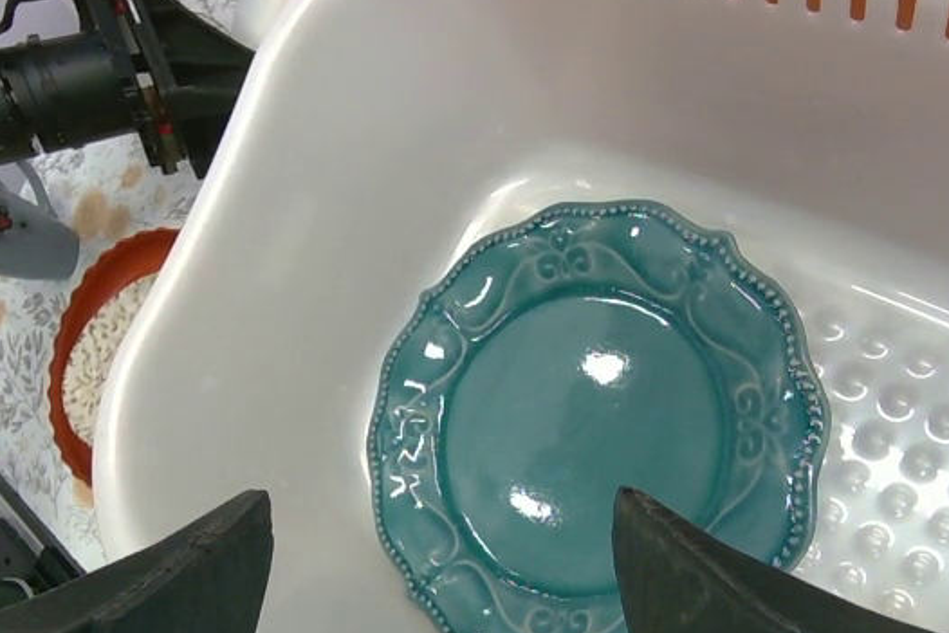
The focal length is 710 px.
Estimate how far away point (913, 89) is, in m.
0.20
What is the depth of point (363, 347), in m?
0.37
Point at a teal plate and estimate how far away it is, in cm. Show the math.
Pixel: (601, 348)
Edges: (405, 573), (783, 294)
Size in the image = sqrt((783 - 405)**2 + (573 - 294)**2) = 470 px
Actual size ~ 19.7 cm
Distance from the camera = focal length * actual size / size in the image = 710 * 19.7 / 470 = 29.8 cm
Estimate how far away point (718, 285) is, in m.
0.27
